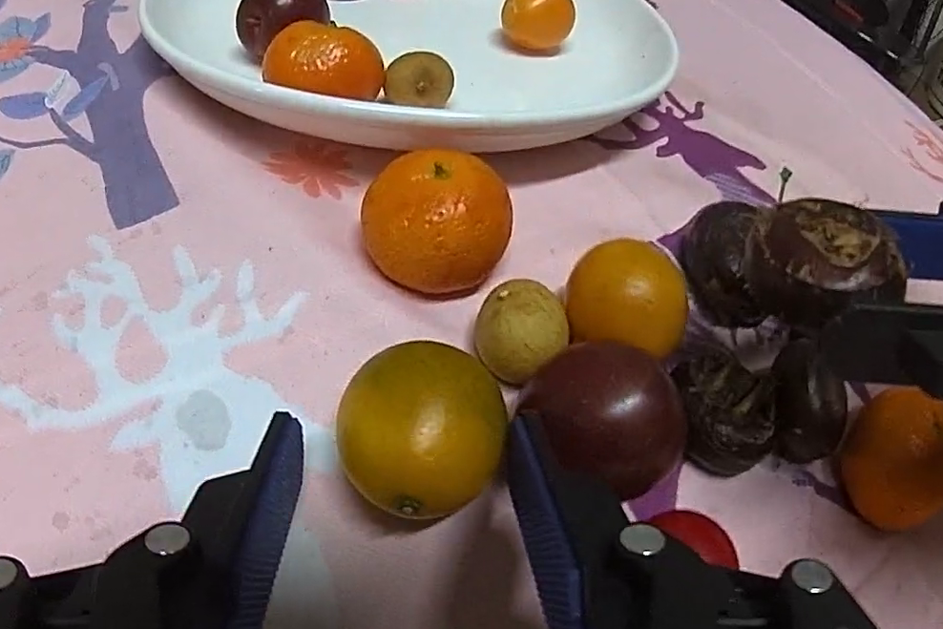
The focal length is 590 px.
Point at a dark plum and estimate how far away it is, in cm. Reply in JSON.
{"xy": [606, 414], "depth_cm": 11.4}
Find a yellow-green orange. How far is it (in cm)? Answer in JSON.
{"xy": [423, 428], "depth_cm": 11.0}
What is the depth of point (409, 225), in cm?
15.8
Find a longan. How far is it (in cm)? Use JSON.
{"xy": [521, 329], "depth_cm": 14.5}
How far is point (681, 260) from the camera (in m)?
0.194
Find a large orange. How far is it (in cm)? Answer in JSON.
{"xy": [436, 220], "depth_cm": 15.6}
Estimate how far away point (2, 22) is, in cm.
26.5
